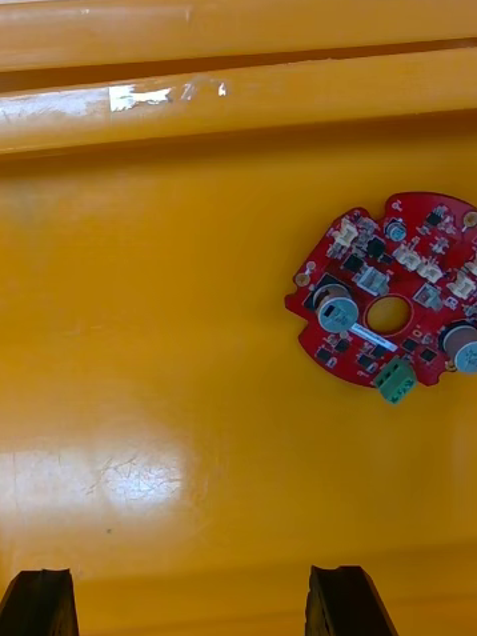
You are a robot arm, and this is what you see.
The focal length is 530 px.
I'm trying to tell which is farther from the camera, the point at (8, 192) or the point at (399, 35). point at (8, 192)
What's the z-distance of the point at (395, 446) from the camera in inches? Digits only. 10.6
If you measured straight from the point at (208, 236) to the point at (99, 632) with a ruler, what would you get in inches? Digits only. 9.5
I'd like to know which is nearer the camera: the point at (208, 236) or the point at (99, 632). point at (208, 236)
